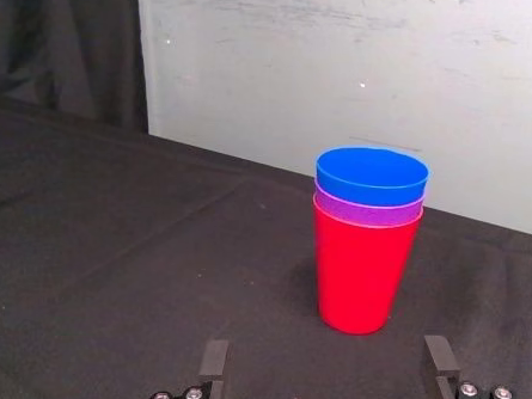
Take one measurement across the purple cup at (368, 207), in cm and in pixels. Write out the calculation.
True size ≈ 5.7 cm
Edges: (314, 199), (417, 215)
Size in the image = √((417 − 314)² + (215 − 199)²) = 104 px
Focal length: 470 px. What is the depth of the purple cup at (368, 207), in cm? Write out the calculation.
Depth = focal length × true size / size in the image = 470 × 5.7 / 104 = 25.8 cm
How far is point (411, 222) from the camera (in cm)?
25.5
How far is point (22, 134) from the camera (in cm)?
58.7
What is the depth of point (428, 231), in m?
0.419
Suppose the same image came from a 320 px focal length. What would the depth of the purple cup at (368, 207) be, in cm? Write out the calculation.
Depth = focal length × true size / size in the image = 320 × 5.7 / 104 = 17.5 cm
